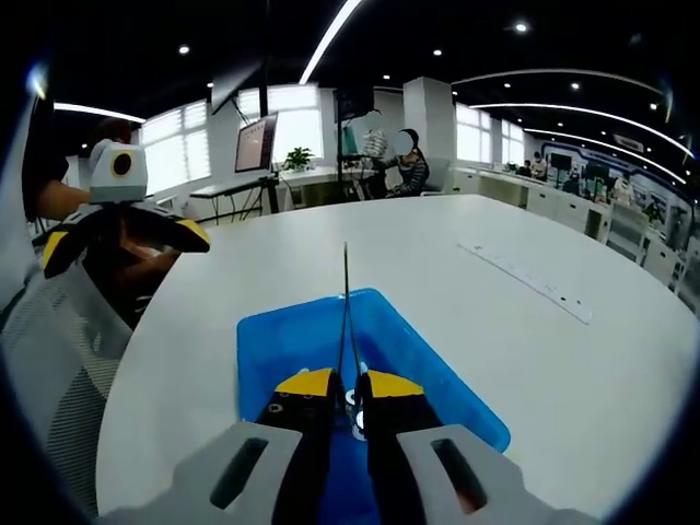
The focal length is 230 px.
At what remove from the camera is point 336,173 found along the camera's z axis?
210.4cm

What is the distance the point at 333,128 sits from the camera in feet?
12.646

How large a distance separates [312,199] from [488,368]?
3.250 metres

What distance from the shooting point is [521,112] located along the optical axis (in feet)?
11.795

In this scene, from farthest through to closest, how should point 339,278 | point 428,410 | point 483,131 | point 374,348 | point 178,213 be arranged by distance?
point 483,131 > point 178,213 > point 339,278 > point 374,348 > point 428,410

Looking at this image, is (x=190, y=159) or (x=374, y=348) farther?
(x=190, y=159)

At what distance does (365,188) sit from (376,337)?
2338 mm

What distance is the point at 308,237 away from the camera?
483mm

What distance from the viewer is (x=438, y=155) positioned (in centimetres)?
371.9

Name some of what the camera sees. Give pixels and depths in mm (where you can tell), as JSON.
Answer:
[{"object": "tweezers", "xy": [347, 296]}, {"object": "container", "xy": [438, 373], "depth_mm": 125}]

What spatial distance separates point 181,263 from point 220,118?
4.442 metres

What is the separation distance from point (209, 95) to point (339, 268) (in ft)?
15.949

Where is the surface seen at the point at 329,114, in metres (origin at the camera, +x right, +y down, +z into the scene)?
(-0.410, -2.940, 3.728)

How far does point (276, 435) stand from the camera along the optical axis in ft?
0.167

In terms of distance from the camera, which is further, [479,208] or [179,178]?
[179,178]

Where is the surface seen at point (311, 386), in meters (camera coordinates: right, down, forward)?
(-0.016, 0.049, 0.085)

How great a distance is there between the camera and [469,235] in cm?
46.1

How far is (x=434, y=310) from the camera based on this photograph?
0.250 meters
